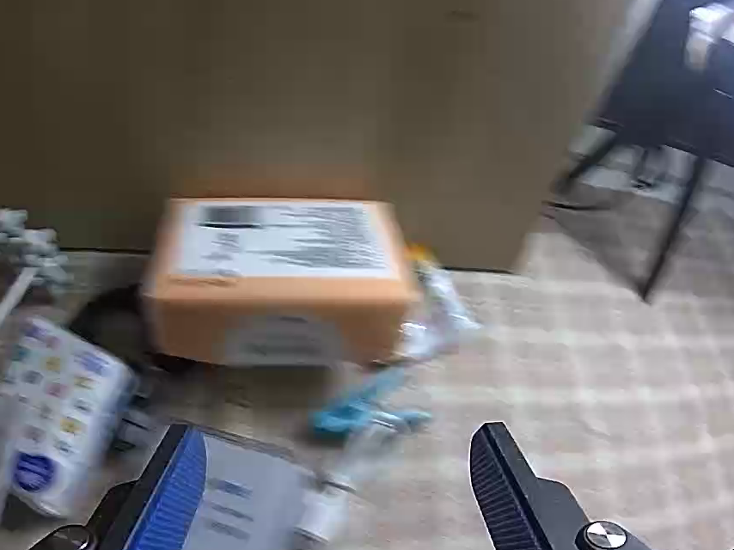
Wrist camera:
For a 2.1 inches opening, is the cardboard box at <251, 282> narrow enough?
no
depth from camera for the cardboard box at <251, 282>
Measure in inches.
Its depth is about 8.5 inches.
